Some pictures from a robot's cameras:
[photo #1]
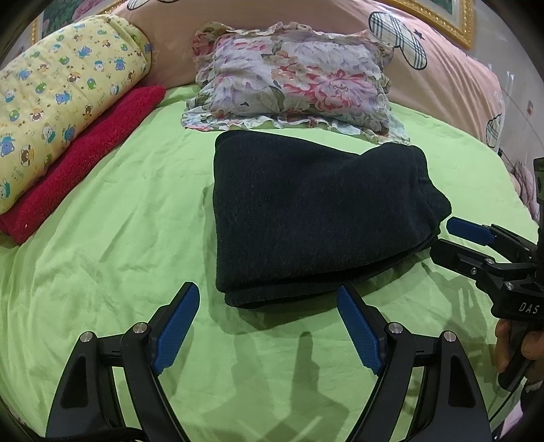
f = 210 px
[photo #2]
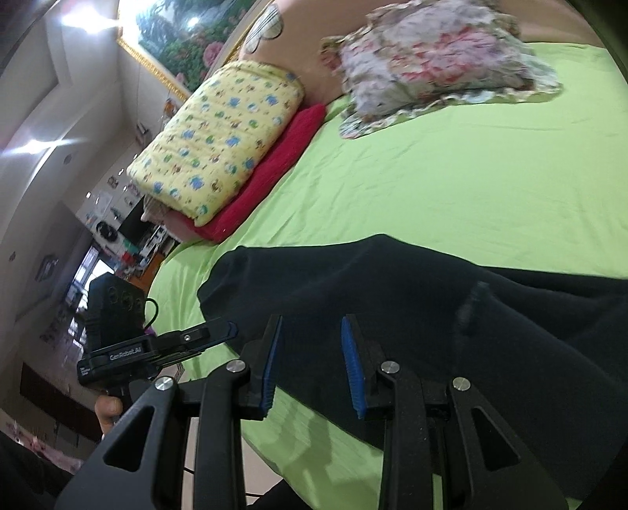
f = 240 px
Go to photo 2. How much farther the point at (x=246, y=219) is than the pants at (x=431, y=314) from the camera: 14.9 in.
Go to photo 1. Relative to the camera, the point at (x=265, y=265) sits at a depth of 5.1 in.
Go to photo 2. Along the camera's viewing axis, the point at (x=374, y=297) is 6.9 in out.
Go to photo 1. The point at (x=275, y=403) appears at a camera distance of 4.5 in.
